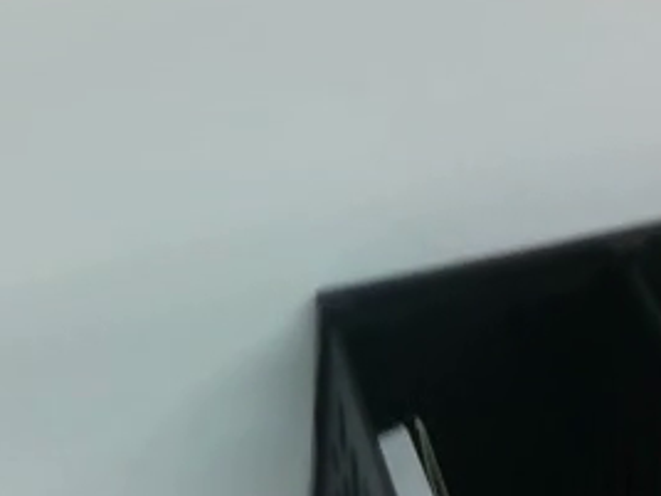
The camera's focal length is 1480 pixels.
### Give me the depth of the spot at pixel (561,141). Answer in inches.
about 16.9 in

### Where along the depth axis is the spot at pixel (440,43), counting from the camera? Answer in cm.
about 39.4 cm

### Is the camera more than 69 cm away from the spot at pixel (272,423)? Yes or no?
no

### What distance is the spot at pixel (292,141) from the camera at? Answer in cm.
about 40.1 cm

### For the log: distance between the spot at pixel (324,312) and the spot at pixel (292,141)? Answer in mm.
about 58 mm

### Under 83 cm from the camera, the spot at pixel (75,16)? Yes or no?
yes

